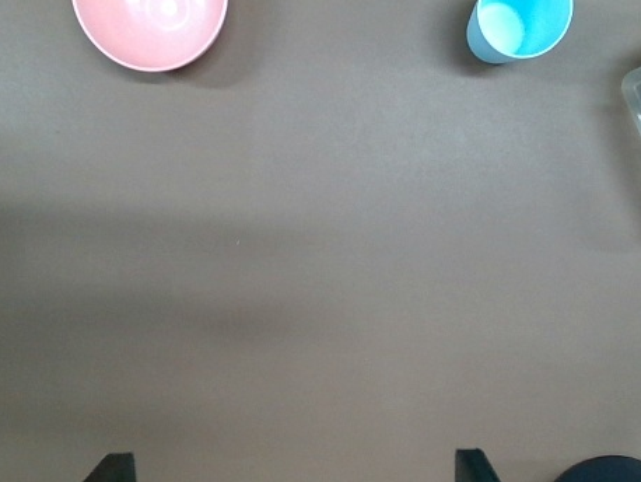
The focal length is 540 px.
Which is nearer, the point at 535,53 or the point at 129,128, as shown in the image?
the point at 535,53

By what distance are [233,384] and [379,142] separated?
29.5 cm

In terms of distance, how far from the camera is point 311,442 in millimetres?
581

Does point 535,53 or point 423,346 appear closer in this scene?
point 535,53

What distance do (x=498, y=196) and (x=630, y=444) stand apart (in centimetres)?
31.3

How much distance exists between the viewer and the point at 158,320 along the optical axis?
567mm

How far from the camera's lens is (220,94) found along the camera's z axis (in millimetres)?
533

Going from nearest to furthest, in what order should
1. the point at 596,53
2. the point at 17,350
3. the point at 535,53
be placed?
the point at 535,53, the point at 596,53, the point at 17,350

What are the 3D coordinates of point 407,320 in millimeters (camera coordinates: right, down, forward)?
(91, 82, 559)

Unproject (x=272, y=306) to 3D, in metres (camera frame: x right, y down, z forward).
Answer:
(-0.050, 0.068, 0.561)

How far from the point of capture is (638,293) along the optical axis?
1.797 ft

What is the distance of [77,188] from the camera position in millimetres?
550

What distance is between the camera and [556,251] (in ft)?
1.786

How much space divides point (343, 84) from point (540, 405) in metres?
0.393

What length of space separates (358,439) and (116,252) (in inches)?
12.69

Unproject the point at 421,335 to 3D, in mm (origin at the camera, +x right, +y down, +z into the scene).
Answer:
(106, 99, 561)

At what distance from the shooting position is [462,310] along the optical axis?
0.556 meters

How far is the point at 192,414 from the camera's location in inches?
22.84

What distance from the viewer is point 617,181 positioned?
0.533m

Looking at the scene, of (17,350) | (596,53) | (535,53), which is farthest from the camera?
(17,350)

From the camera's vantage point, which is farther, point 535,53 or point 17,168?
point 17,168

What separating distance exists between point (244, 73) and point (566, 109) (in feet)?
1.034

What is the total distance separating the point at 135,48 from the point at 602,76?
442mm
